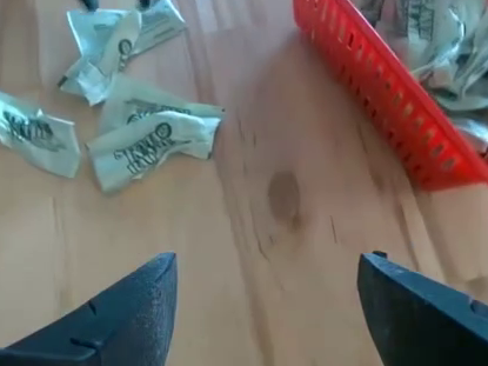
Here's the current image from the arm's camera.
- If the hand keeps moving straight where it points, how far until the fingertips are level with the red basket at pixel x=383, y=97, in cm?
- 8.6 cm
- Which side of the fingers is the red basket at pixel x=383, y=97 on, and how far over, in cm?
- 5.8 cm right
